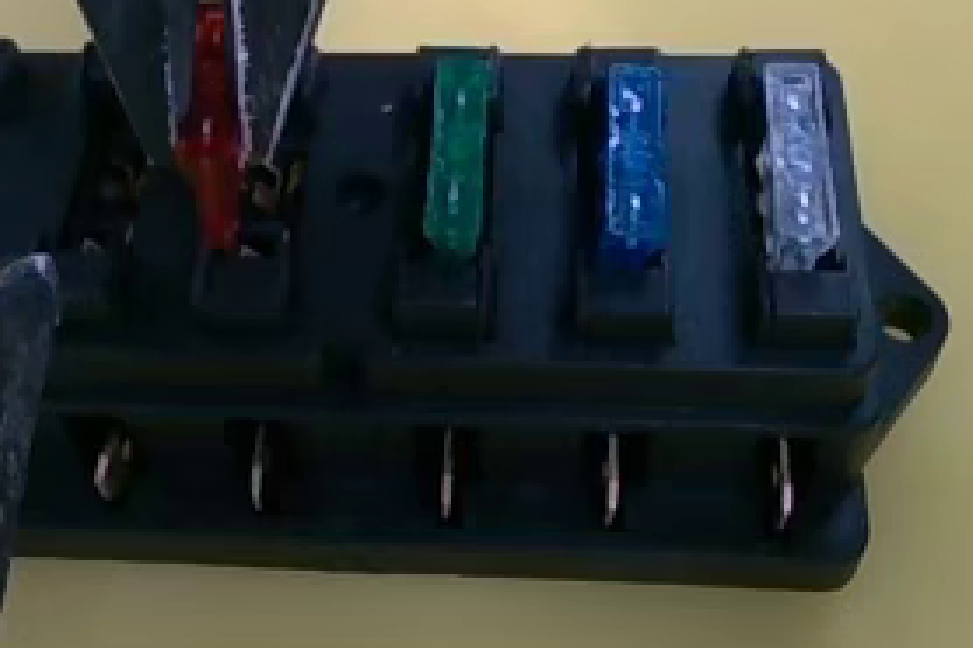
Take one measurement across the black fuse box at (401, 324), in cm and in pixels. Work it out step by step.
Physical size ≈ 4.7 cm
Edges: (397, 570), (406, 55)
Size in the image = √((406 − 397)² + (570 − 55)²) = 515 px
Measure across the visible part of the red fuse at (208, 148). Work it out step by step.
Physical size ≈ 2.0 cm
Edges: (208, 5), (208, 243)
Size in the image = 243 − 5 = 238 px
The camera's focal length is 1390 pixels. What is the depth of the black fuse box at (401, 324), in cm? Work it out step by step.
Distance from the camera = focal length × physical size / size in the image = 1390 × 4.7 / 515 = 12.7 cm
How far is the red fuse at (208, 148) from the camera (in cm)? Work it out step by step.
Distance from the camera = focal length × physical size / size in the image = 1390 × 2.0 / 238 = 11.7 cm
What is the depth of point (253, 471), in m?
0.12
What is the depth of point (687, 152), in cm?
12.5
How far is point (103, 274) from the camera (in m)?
0.12
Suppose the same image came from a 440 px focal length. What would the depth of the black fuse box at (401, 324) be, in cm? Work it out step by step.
Distance from the camera = focal length × physical size / size in the image = 440 × 4.7 / 515 = 4.0 cm
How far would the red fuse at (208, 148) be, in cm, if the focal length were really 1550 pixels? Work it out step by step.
Distance from the camera = focal length × physical size / size in the image = 1550 × 2.0 / 238 = 13.0 cm
